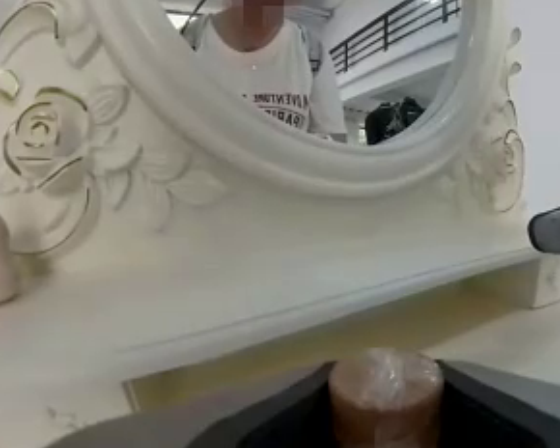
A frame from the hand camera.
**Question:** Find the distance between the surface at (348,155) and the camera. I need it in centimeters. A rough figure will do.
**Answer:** 26 centimeters

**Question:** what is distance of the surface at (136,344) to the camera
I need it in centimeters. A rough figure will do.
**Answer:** 14 centimeters

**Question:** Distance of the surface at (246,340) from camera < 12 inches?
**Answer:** yes

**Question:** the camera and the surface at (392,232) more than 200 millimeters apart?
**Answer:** yes

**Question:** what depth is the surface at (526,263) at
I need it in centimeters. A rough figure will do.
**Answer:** 26 centimeters

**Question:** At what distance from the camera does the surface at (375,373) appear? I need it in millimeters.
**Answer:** 78 millimeters

